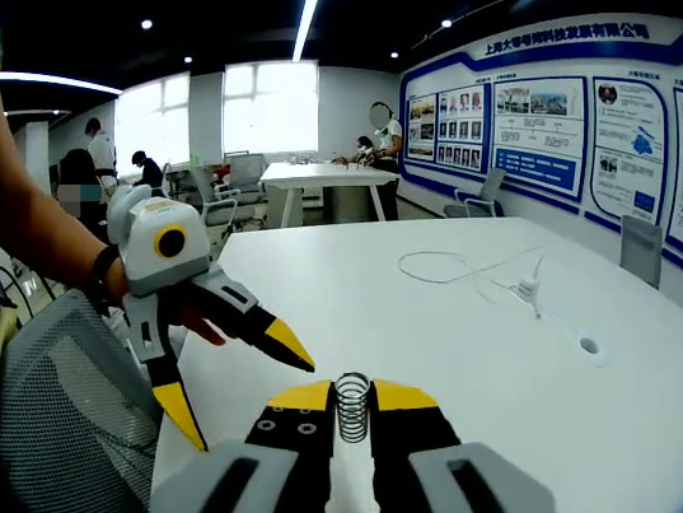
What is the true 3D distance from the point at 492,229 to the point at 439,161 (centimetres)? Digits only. 304.7
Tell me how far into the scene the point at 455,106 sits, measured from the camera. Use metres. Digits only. 2.851
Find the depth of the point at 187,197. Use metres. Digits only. 4.006
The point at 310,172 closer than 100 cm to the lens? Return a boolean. false
